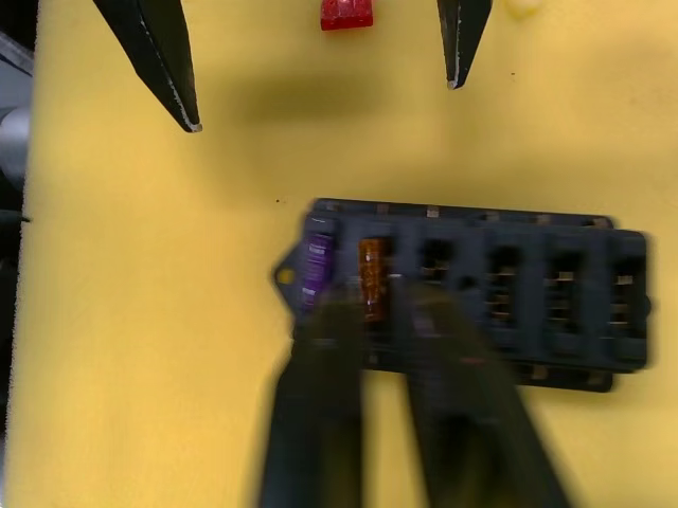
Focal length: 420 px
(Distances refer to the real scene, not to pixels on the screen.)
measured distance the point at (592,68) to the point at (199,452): 17.3 cm
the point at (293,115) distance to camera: 13.9 cm
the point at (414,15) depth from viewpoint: 14.1 cm
